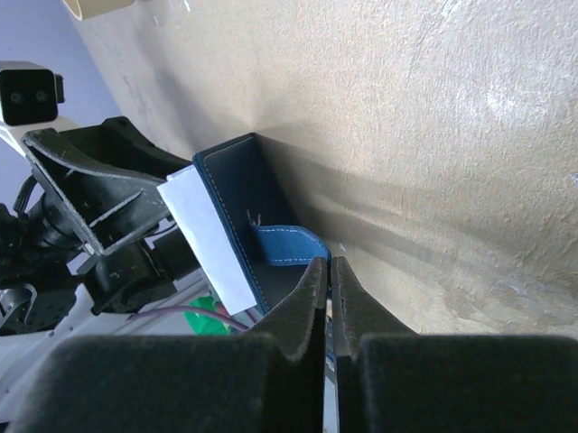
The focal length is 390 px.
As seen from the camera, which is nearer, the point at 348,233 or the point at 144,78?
the point at 348,233

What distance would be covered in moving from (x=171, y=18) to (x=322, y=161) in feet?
0.51

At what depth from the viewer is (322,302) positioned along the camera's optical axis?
3.93 inches

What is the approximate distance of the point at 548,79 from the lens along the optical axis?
83 mm

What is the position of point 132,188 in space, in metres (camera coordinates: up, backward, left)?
(0.019, -0.286, 0.108)

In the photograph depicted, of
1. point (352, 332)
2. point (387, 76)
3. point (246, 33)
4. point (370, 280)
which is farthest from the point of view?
point (370, 280)

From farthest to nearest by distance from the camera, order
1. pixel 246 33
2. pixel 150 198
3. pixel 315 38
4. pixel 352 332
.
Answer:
pixel 150 198 → pixel 246 33 → pixel 315 38 → pixel 352 332

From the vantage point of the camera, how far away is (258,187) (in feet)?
0.77

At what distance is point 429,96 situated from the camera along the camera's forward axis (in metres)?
0.12

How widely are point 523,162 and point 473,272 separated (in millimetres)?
54

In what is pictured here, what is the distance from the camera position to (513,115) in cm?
9.5

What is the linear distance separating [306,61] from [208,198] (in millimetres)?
91

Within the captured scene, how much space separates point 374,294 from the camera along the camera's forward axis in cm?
22.2

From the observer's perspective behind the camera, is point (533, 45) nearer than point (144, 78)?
Yes

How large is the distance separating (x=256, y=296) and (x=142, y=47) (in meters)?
0.26

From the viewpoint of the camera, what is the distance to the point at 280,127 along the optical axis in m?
0.21

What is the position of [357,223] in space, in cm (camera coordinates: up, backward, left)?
(-0.3, -19.5, -3.5)

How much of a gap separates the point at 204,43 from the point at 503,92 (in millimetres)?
193

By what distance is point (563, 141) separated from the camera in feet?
0.28

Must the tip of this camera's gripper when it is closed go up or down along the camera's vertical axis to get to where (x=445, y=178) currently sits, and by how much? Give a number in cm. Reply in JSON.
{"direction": "up", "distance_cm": 3.1}

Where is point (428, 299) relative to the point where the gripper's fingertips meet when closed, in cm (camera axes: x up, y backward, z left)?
(-2.1, -2.6, -4.9)

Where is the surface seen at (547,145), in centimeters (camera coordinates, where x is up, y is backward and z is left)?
(1.8, -9.1, -6.4)

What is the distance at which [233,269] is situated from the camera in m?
0.23

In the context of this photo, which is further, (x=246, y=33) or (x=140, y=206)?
(x=140, y=206)

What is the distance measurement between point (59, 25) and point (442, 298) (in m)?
0.71

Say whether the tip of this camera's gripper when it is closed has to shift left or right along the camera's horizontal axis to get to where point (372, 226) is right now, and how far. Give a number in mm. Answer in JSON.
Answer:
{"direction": "right", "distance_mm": 24}

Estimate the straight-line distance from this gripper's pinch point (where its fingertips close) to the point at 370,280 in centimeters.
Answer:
7.5
